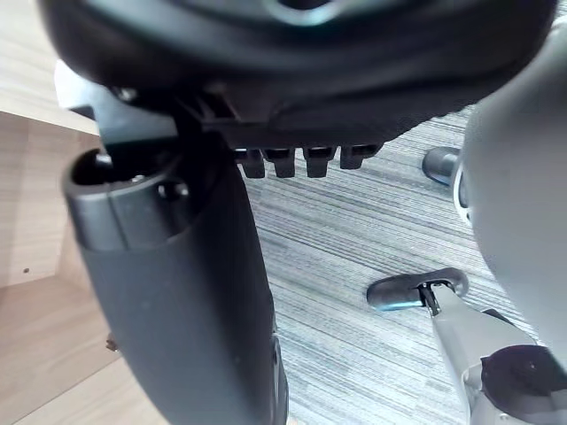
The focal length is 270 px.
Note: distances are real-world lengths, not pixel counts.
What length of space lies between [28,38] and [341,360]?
0.70 metres

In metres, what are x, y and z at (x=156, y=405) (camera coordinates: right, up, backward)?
(-0.033, -0.047, -0.065)

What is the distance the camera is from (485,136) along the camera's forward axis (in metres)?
0.13

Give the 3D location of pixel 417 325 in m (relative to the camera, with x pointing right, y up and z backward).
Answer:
(0.268, -0.228, -0.555)

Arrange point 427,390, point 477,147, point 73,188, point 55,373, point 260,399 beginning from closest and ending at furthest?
point 73,188, point 260,399, point 477,147, point 55,373, point 427,390

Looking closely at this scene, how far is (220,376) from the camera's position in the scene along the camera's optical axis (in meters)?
0.06

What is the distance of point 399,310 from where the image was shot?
547mm

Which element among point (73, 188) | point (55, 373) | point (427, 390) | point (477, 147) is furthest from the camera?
point (427, 390)

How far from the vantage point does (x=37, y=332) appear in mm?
496

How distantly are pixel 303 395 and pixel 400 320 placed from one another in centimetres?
29.2

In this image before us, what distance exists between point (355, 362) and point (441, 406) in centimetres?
19.0

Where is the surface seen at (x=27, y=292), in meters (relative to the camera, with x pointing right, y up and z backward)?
(-0.585, -0.171, -0.585)

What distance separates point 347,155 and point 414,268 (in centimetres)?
51.8

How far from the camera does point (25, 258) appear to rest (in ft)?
1.99

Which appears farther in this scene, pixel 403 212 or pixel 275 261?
pixel 275 261

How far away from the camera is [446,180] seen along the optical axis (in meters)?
0.51

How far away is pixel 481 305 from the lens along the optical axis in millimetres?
520

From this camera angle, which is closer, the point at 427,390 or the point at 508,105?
the point at 508,105

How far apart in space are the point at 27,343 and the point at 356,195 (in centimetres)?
67.8

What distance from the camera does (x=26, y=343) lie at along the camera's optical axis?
0.46 meters

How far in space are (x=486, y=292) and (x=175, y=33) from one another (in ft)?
2.12

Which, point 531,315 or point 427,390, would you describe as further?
point 427,390

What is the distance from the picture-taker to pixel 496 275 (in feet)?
0.47
